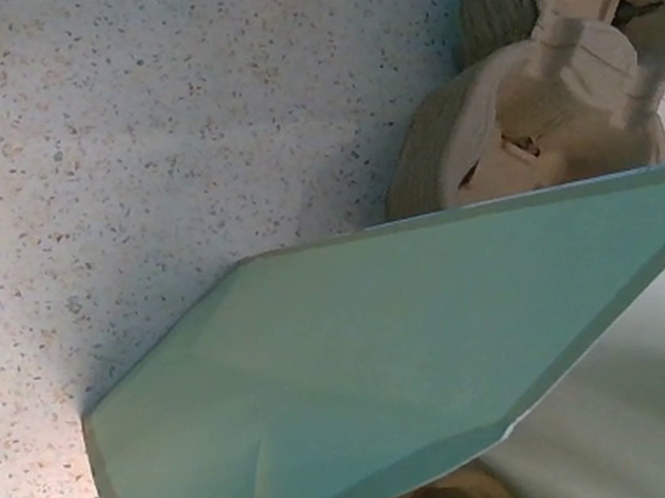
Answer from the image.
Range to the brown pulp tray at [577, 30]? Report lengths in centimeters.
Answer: 31.3
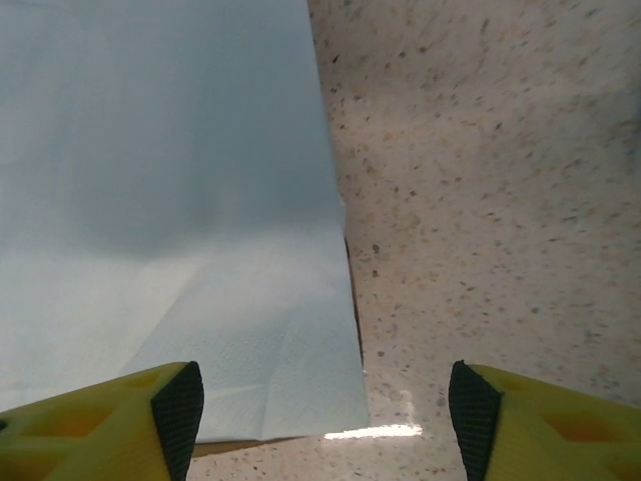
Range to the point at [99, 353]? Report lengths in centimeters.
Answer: 13.3
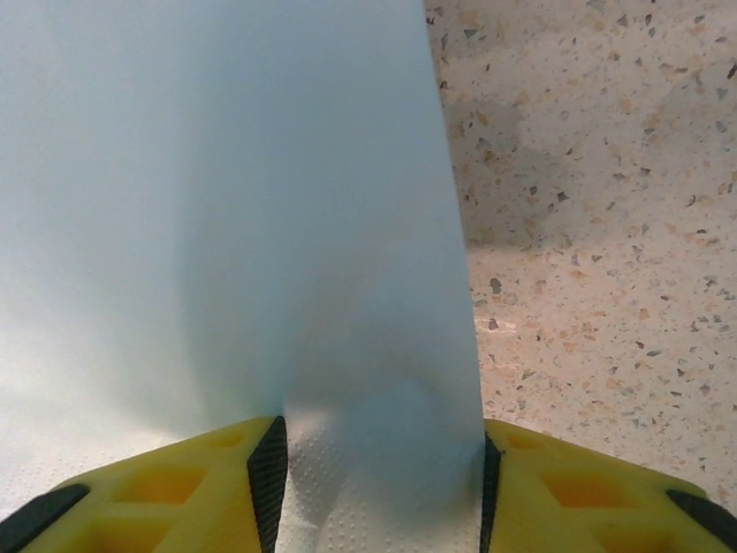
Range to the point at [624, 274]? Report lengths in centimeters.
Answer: 12.1
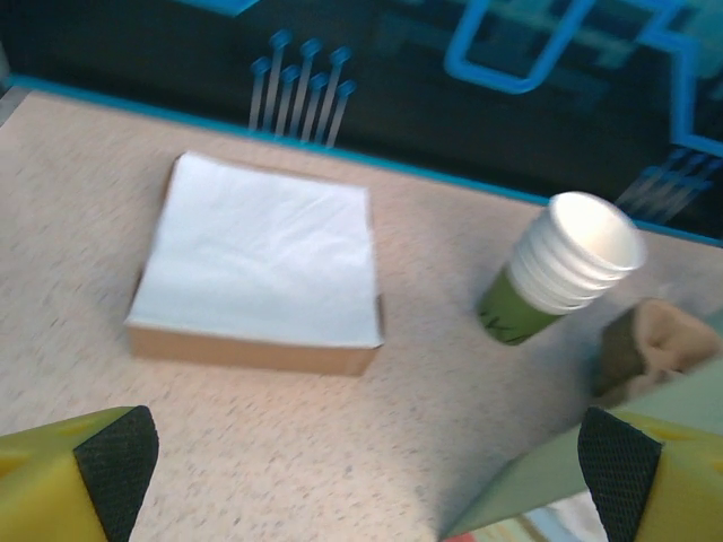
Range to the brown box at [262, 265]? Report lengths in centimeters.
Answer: 39.5
